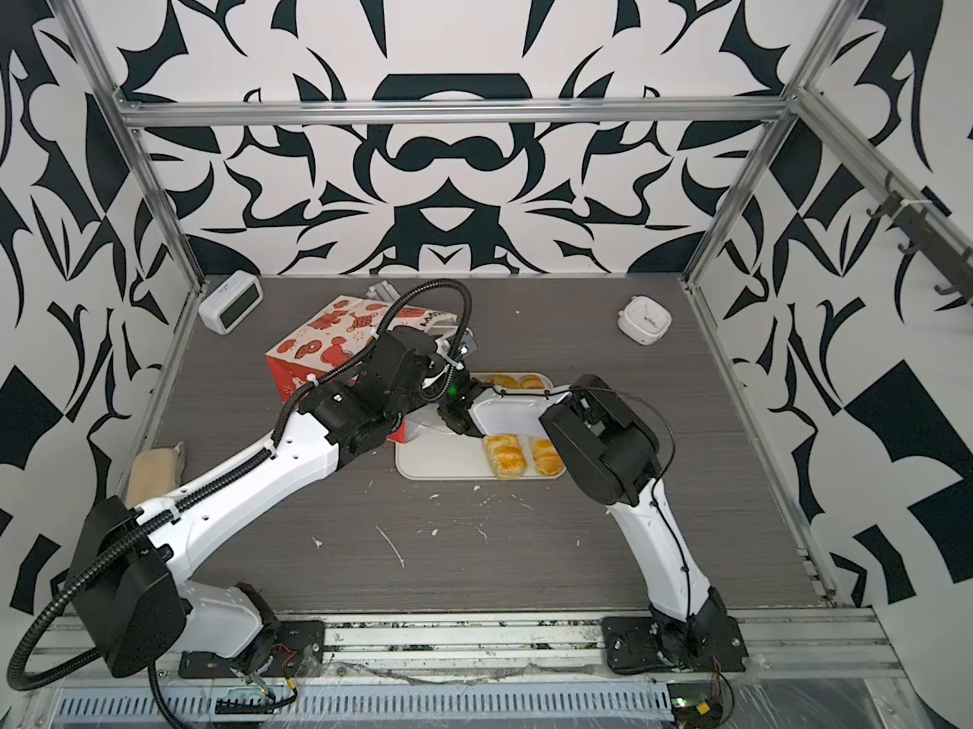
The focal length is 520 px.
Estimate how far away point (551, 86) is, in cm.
94.3
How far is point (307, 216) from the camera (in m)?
1.15
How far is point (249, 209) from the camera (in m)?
1.13
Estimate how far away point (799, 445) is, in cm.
92.9
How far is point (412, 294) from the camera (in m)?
0.56
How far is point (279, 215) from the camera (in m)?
1.15
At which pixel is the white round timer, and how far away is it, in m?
(644, 319), 1.110 m
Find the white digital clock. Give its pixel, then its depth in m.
(232, 299), 1.089 m
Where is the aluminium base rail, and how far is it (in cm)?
(490, 667), 74.1 cm
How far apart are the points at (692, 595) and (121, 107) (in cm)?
116.2
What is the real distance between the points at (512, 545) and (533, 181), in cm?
70.4
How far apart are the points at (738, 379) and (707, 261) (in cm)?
28.0
